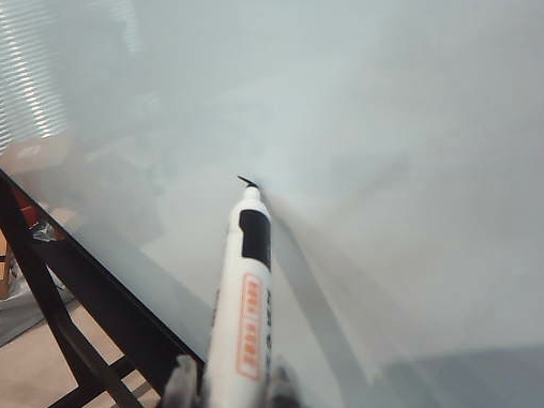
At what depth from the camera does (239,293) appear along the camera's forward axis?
122 mm

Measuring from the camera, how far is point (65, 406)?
147.1cm

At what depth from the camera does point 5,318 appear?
2015 millimetres

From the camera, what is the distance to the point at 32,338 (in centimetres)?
191.5

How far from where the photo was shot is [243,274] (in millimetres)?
129

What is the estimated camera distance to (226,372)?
10.1cm

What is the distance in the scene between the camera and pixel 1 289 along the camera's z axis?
204.1cm

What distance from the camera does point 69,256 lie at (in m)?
0.537

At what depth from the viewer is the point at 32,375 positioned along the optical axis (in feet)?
5.770
